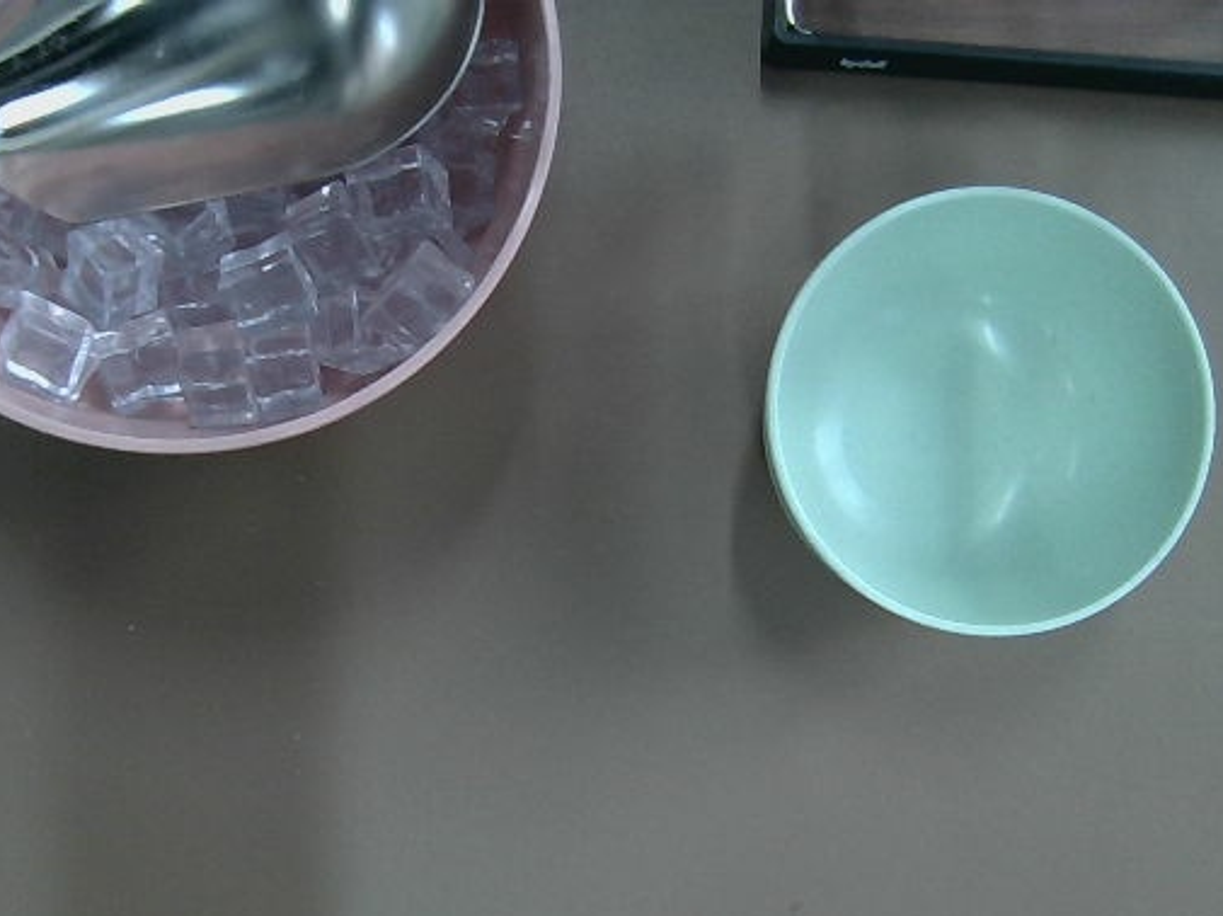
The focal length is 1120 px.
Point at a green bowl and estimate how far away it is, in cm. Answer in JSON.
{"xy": [991, 413], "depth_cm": 38.0}
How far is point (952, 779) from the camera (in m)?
0.384
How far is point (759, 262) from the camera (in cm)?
38.9
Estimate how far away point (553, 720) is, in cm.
38.0
